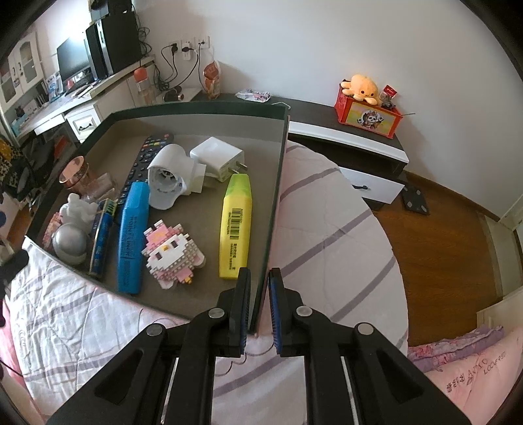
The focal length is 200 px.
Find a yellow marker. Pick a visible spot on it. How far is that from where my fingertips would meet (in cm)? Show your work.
Where the fingertips would meet: pixel (258, 279), depth: about 12.9 cm
Yellow marker: pixel (235, 230), depth: about 16.6 cm
Forward = object depth - fingertip depth = 16.6 - 12.9 = 3.7 cm
Right of the fingertips: about -1.9 cm
Down from the fingertips: about -3.1 cm
Total distance = sqrt(forward^2 + right^2 + down^2) = sqrt(3.7^2 + (-1.9)^2 + (-3.1)^2) = 5.2 cm
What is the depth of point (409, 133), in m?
0.937
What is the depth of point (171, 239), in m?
0.147
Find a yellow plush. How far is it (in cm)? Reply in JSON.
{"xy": [360, 87], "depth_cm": 68.2}
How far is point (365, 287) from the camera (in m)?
0.155
